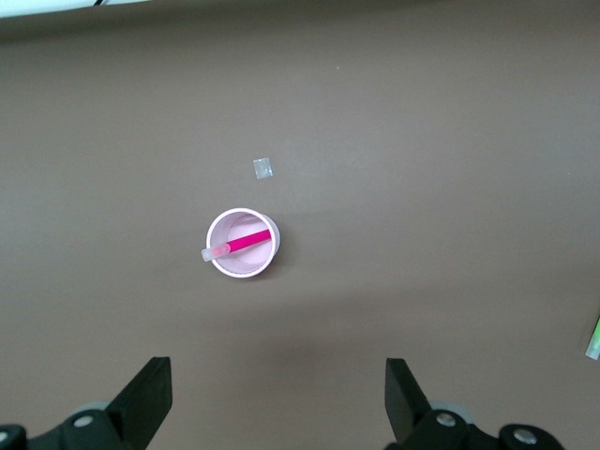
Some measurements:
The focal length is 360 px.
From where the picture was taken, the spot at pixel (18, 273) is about 58.1 centimetres away.
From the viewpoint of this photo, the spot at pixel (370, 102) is 55.9 centimetres away.
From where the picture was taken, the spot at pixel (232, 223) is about 53.8 centimetres away.
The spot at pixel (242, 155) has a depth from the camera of 56.7 centimetres.
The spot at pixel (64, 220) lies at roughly 57.6 centimetres from the camera.
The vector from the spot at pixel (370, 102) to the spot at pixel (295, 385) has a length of 46.0 centimetres.
